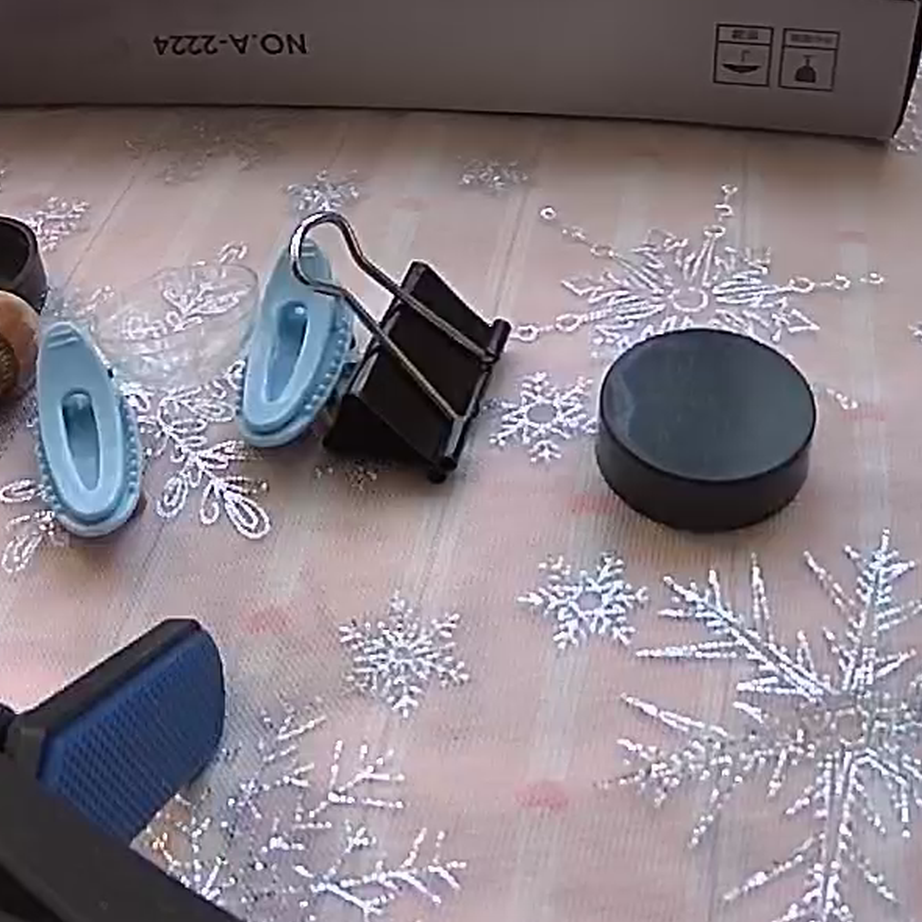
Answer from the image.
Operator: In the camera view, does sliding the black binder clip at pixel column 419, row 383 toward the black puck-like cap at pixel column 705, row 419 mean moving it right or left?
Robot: right
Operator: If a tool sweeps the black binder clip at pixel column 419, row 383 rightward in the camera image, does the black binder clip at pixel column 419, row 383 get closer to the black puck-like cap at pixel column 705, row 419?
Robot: yes
